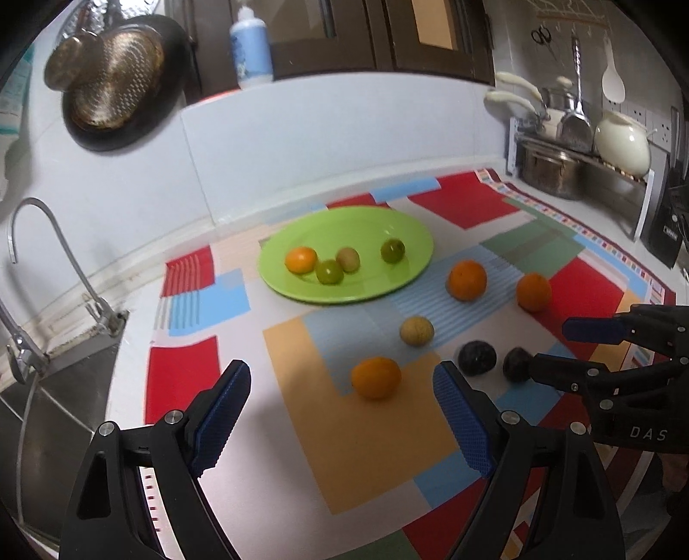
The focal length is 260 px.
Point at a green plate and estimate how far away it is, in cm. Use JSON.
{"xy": [362, 228], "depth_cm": 37.3}
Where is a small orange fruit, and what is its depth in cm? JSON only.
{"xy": [534, 292], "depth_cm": 20.5}
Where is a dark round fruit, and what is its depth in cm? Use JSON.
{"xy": [477, 356], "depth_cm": 17.1}
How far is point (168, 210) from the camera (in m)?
0.35
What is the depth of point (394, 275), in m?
0.27
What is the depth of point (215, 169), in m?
0.35
